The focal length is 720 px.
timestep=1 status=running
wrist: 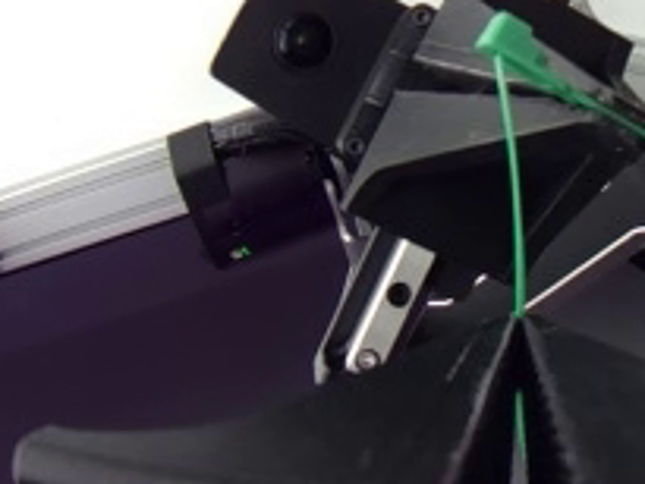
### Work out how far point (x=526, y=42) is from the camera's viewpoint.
10cm

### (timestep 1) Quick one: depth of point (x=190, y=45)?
73cm

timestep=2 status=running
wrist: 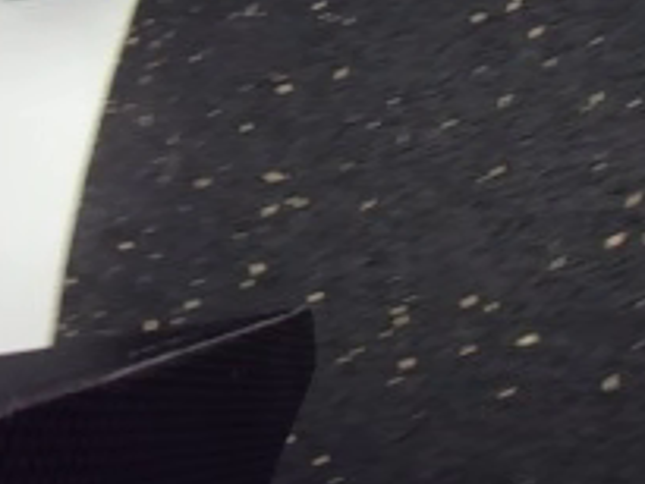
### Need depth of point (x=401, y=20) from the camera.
36cm

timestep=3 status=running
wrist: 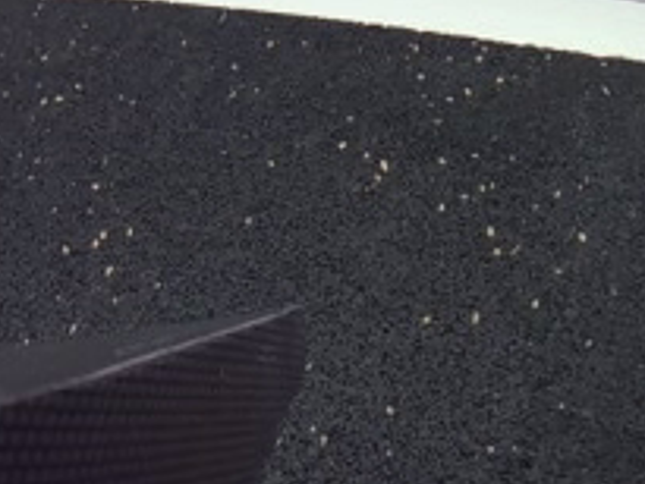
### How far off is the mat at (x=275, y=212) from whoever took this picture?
39cm

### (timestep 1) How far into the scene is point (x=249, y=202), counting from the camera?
26cm

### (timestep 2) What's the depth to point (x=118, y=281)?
44cm

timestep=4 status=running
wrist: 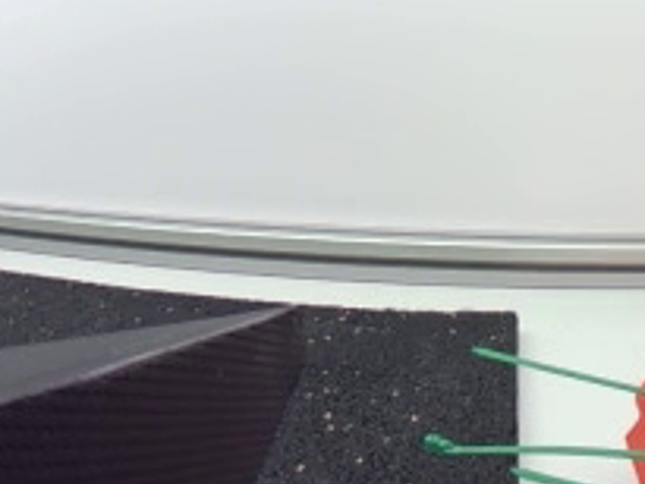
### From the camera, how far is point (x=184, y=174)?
70cm

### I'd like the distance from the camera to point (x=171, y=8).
64cm

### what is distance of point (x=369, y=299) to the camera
59cm

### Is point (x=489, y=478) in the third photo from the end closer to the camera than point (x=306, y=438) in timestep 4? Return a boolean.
true

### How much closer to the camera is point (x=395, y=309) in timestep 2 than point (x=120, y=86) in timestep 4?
34cm

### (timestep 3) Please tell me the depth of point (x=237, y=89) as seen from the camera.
44cm

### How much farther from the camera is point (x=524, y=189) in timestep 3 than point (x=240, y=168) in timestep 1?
13cm

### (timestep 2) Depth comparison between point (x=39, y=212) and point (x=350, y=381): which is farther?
point (x=39, y=212)

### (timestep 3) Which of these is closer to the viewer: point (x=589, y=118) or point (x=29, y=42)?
point (x=589, y=118)

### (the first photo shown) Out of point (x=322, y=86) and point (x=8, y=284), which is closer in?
point (x=322, y=86)

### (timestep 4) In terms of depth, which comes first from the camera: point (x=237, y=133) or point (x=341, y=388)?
point (x=341, y=388)

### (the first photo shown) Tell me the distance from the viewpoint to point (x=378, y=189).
16cm

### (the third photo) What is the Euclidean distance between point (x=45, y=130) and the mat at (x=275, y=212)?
17cm

